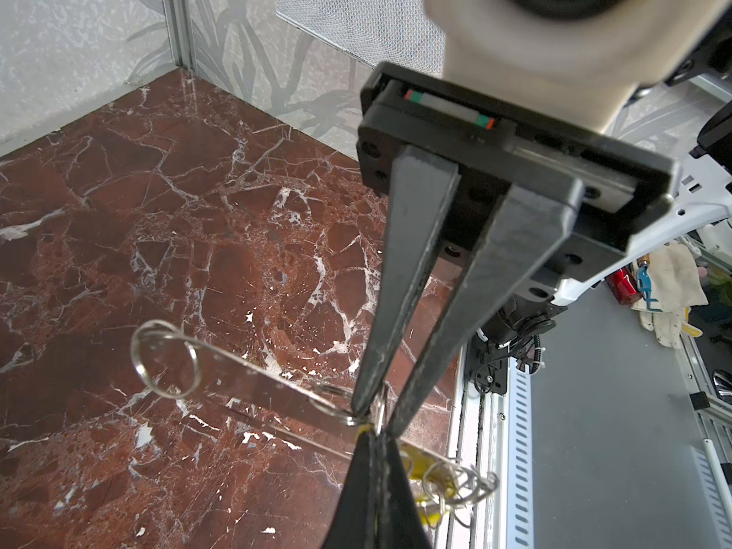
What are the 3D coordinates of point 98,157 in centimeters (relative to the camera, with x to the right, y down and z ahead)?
(-40.9, -16.8, 48.7)

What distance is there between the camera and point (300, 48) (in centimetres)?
61.8

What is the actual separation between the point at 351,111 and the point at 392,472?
71.0 centimetres

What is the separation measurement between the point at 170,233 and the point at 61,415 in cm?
23.2

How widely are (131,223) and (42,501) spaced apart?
11.98 inches

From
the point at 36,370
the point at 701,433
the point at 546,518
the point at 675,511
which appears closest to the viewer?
the point at 36,370

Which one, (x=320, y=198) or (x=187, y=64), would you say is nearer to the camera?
(x=320, y=198)

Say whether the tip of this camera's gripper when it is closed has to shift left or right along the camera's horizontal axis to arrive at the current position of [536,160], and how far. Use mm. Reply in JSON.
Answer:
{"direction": "right", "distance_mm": 48}

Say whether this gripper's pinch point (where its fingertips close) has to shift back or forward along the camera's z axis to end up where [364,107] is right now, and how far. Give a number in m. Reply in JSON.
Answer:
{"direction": "forward", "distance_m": 0.019}

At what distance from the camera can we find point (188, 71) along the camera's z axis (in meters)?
0.66

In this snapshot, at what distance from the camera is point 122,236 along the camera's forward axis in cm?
43.2

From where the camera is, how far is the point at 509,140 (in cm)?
9.0

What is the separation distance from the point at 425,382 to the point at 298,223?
0.48 meters

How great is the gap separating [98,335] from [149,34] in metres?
0.57

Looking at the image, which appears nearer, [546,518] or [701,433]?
[546,518]

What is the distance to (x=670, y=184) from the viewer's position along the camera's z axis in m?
0.08

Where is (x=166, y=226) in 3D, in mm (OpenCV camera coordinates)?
(-289, -65, 459)

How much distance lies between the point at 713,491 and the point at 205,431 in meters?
0.80

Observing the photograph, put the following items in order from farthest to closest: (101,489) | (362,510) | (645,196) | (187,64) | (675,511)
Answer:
(187,64), (675,511), (101,489), (645,196), (362,510)

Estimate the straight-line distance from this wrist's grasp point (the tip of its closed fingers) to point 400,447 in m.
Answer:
0.03

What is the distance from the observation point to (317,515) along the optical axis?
1.095 feet

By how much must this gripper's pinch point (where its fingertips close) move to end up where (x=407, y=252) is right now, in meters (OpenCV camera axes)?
(0.010, -0.057, -0.001)

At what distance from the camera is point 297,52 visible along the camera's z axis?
626 millimetres

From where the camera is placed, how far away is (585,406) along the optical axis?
50.9 centimetres

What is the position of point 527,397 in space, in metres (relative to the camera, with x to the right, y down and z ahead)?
(0.259, 0.184, 0.483)

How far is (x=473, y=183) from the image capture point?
0.10 m
